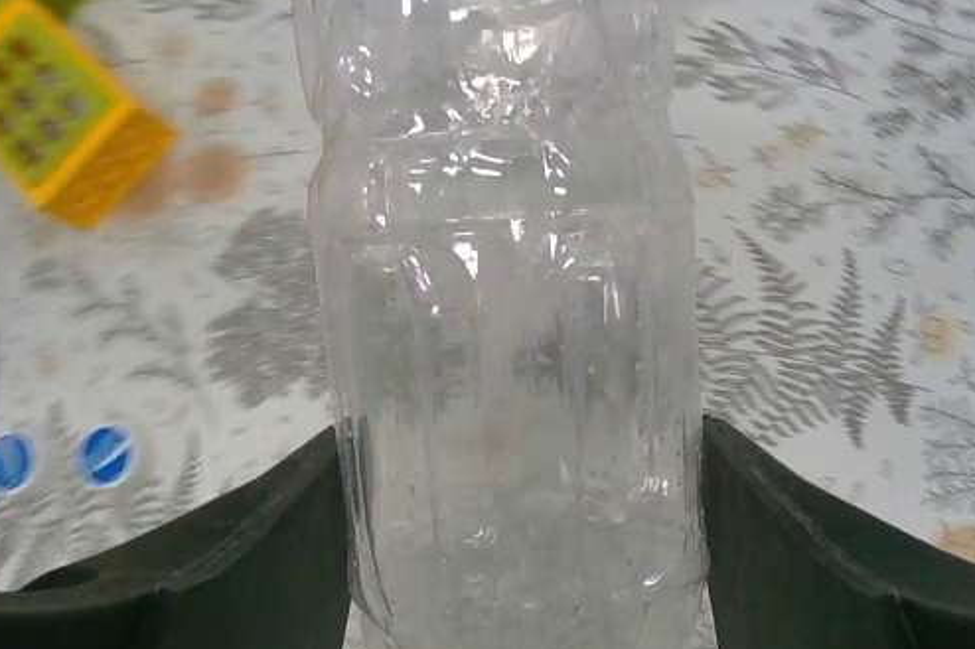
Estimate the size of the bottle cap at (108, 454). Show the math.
Physical size: about 2.6 cm
Edges: (108, 427), (108, 488)
Size in the image = 488 - 427 = 61 px
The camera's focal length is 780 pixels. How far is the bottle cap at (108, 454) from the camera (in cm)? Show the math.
Distance from the camera = focal length * physical size / size in the image = 780 * 2.6 / 61 = 33.2 cm
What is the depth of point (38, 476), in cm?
34.6
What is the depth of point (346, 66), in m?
0.134
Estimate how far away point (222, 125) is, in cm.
36.5
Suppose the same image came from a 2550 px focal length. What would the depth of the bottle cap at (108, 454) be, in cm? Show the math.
Distance from the camera = focal length * physical size / size in the image = 2550 * 2.6 / 61 = 108.7 cm
